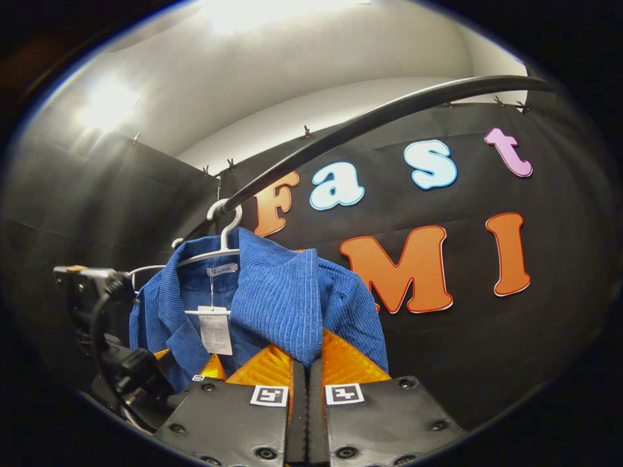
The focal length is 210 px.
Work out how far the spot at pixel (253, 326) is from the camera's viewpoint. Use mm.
119

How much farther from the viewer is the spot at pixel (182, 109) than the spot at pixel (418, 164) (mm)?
857

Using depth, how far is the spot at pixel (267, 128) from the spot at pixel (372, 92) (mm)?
1031

